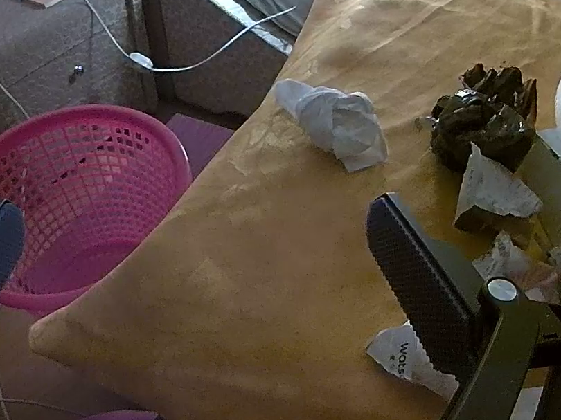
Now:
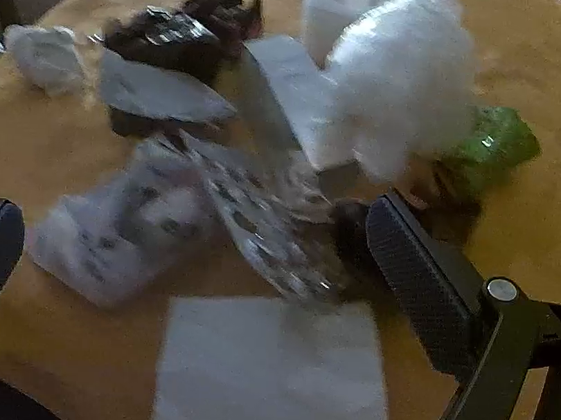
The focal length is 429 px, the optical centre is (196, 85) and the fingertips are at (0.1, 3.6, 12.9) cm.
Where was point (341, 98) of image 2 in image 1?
out of view
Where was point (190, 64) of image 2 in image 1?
[506, 154]
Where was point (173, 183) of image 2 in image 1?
[528, 284]
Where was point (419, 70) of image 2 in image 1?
out of view
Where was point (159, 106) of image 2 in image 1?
[500, 202]
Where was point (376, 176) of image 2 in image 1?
out of view
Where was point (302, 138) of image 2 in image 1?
out of view
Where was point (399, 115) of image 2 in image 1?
out of view
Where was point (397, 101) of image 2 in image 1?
out of view
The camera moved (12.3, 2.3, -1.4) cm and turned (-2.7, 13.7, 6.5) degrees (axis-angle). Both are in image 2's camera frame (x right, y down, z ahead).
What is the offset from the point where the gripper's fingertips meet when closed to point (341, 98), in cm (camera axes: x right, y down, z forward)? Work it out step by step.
Match in image 1: out of view, so can't triangulate
Depth by eye ≈ 17.6 cm
Right of the camera ≈ 6.2 cm
Down from the camera ≈ 0.6 cm
Offset = (right, down, depth) − fingertips = (6.2, 0.6, 17.6) − (0.1, 3.6, 12.9) = (6.1, -3.0, 4.7) cm
Between the fingers? no
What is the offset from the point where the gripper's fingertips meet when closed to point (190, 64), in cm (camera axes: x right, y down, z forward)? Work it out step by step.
Match in image 1: (506, 154)
Lens distortion: too large to triangulate
Depth by eye ≈ 22.6 cm
Right of the camera = (x − centre x) × depth ÷ focal length = (190 − 196) × 22.6 ÷ 429 = -0.3 cm
Down from the camera = (y − centre y) × depth ÷ focal length = (64 − 85) × 22.6 ÷ 429 = -1.1 cm
Offset = (right, down, depth) − fingertips = (-0.3, -1.1, 22.6) − (0.1, 3.6, 12.9) = (-0.4, -4.7, 9.7) cm
Between the fingers? no
